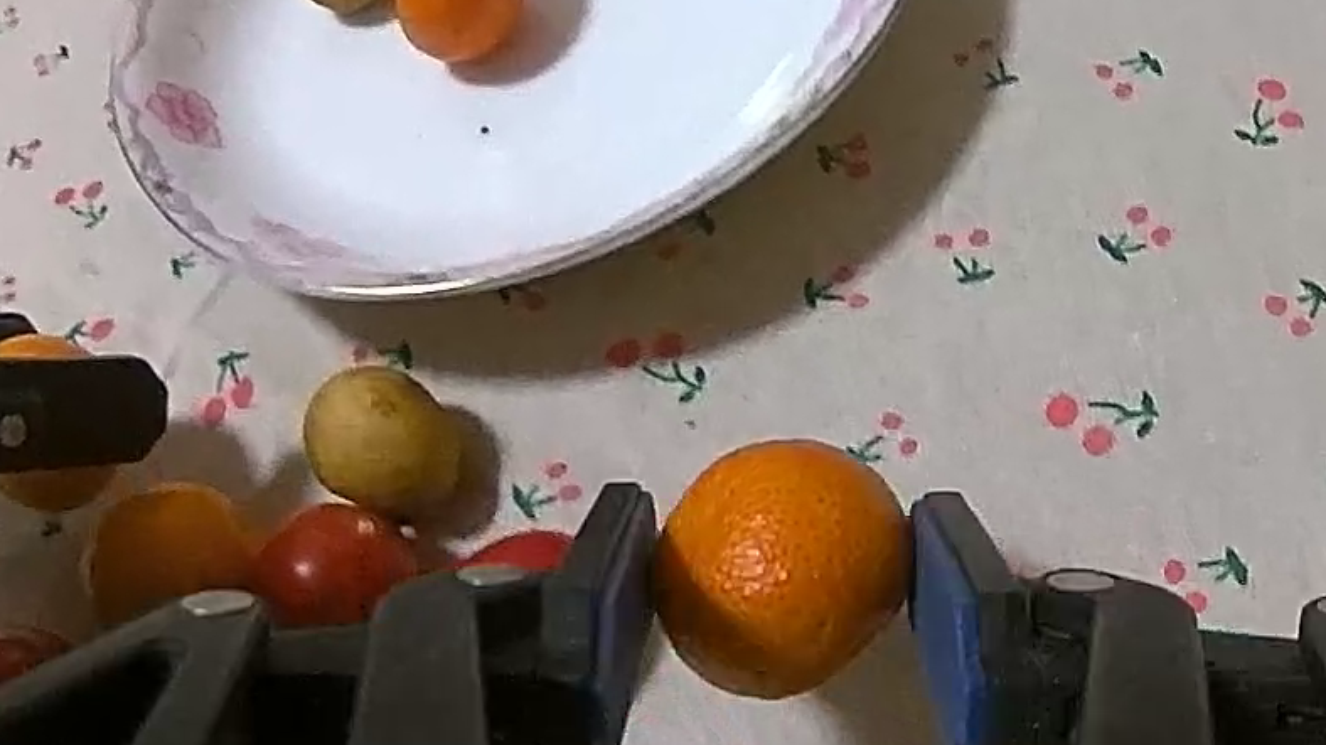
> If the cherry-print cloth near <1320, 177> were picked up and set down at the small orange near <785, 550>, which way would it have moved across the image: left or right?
left
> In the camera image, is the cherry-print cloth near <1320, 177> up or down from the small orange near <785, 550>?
up
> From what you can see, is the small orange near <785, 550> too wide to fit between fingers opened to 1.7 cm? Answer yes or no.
yes
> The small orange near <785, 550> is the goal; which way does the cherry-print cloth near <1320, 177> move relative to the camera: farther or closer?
closer
